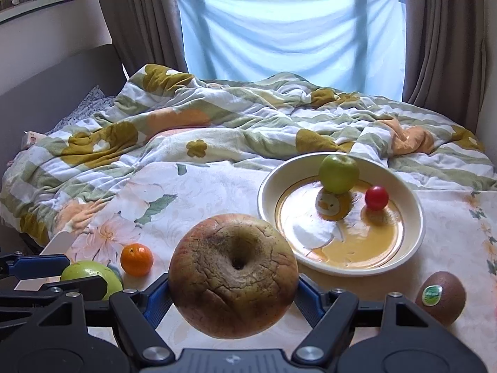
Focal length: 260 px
To hold on to the kiwi with a single half-width crop, which side should I cut away, left or right? Answer: Left
If a function returns true when its first argument is farther from the camera, does `check(the kiwi, the cherry tomato @ x=375, y=195)` return true? Answer: No
